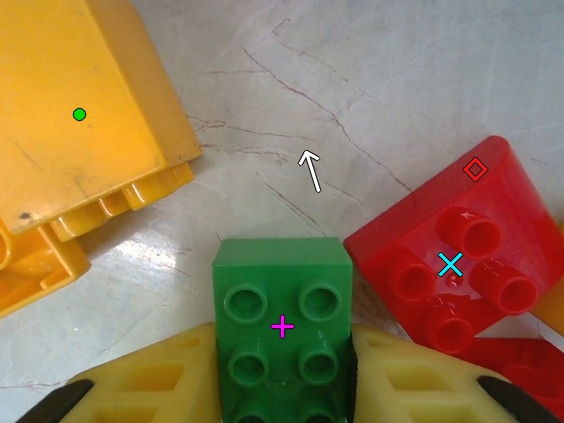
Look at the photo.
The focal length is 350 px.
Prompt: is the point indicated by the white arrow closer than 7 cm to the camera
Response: No

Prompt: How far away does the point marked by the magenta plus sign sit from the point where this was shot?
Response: 8.0 cm

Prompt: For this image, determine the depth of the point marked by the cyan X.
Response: 7.8 cm

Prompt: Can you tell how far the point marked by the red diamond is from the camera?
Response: 8.0 cm

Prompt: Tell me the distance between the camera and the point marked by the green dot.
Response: 5.7 cm

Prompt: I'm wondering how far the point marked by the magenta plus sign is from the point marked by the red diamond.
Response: 5.7 cm

